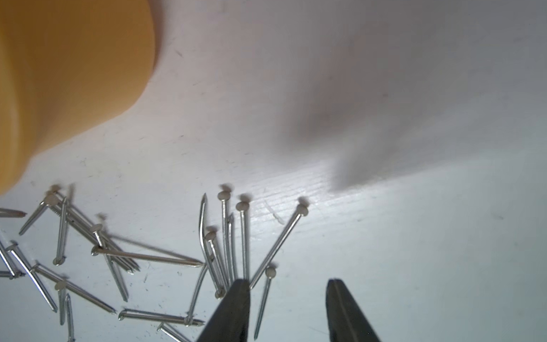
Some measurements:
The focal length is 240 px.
Query: Determine whether the scatter @ (111, 257) is positioned at a distance of less than 0.42 metres from the camera. Return a boolean.
Result: true
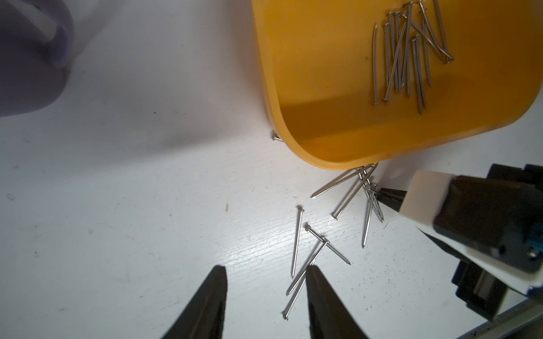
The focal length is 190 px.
Query: Determine whether the box @ (273, 87) is positioned at a distance of less than 0.2 metres from the camera. Return a boolean.
Result: true
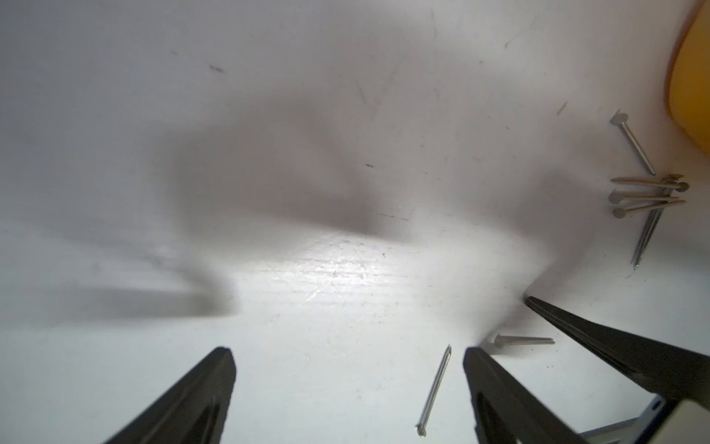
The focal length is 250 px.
Query: Determine whether the loose nail @ (435, 388) is positioned at a distance of less than 0.3 metres from the camera. Return a boolean.
Result: true
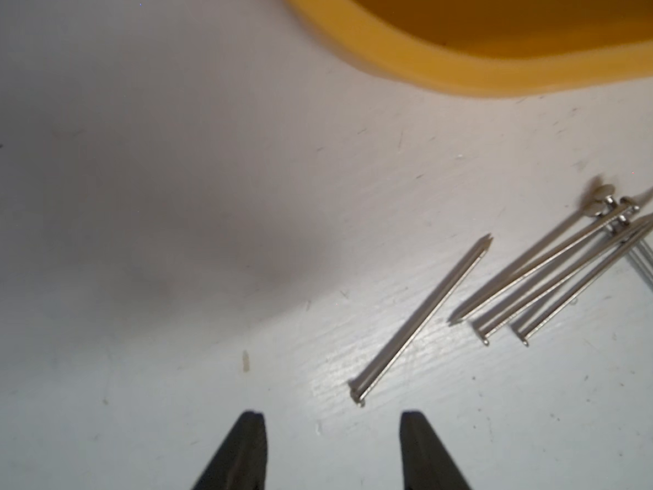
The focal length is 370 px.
Query: Determine whether the lone nail @ (423, 314) is positioned at a distance of less than 0.2 metres from the camera. Return a boolean.
Result: true
